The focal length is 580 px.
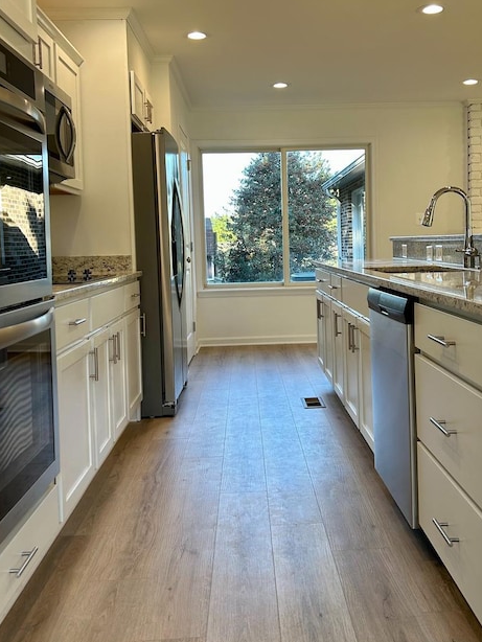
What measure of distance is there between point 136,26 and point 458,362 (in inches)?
125

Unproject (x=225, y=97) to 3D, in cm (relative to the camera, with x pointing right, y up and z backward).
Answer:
(-15, 216, -550)

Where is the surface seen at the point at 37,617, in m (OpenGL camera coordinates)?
(-0.57, -0.82, -1.73)

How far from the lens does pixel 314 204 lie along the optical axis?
611 centimetres

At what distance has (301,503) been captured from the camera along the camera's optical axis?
2.35 meters

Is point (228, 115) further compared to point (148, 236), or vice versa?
point (228, 115)

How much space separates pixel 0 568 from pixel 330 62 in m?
4.19

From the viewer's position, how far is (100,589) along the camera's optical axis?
6.08ft

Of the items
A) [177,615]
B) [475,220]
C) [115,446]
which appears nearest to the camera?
[177,615]

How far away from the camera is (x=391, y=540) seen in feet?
6.66

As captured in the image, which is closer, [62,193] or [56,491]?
[56,491]

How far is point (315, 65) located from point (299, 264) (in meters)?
2.20

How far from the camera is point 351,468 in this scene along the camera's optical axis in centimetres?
267

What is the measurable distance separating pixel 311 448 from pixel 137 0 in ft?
8.77

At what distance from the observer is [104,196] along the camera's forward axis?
3471mm

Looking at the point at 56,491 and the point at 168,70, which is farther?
the point at 168,70

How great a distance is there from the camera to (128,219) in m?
3.48

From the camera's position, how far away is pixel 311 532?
2.12 m

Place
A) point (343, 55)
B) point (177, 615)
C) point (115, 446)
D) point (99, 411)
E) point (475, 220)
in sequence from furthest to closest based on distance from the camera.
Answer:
point (475, 220) > point (343, 55) > point (115, 446) > point (99, 411) > point (177, 615)

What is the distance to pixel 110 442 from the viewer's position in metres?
2.78

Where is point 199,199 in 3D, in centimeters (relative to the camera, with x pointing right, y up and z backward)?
(-43, 126, -595)

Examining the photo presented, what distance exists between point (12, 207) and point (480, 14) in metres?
3.36

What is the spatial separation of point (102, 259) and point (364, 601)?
2453 millimetres
